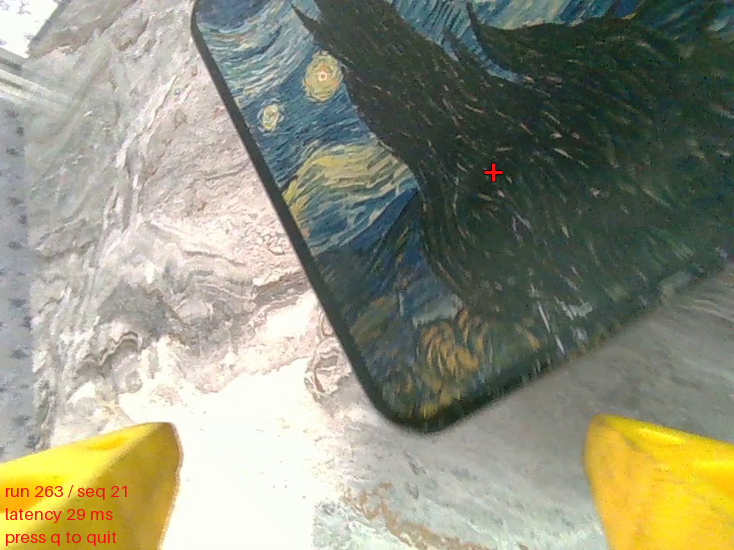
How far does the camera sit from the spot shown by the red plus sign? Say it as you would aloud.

ten centimetres

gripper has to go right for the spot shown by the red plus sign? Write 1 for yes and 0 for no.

1

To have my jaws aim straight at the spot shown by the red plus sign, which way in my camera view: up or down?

up

